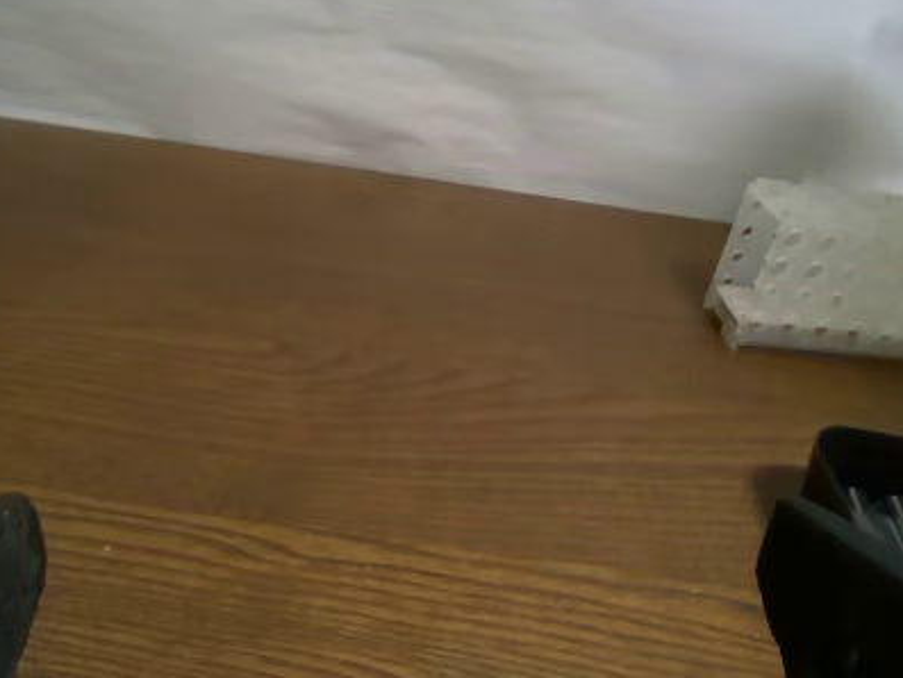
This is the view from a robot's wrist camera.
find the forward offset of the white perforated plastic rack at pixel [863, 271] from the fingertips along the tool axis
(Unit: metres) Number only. 0.328
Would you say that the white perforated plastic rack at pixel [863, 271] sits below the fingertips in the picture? no
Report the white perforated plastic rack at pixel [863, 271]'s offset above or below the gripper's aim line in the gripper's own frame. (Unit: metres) 0.120 down
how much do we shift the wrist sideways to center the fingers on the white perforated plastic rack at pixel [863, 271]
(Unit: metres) 0.269 right
